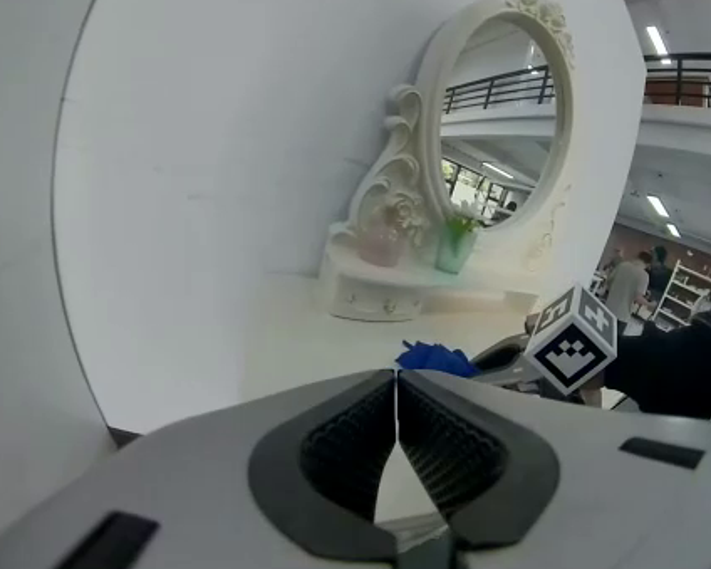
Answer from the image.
The surface at x=352, y=173 has a depth from the camera of 486 mm.
Looking through the camera, the surface at x=512, y=66 is about 401 mm away.
Measured from the camera, the surface at x=247, y=297 is 553 mm away.
The range from the camera to the surface at x=430, y=234 is 530 mm.
The surface at x=181, y=272 appears at a camera distance of 495 mm.
The direct distance between the surface at x=555, y=44 and the surface at x=430, y=234 works out to 641 mm.
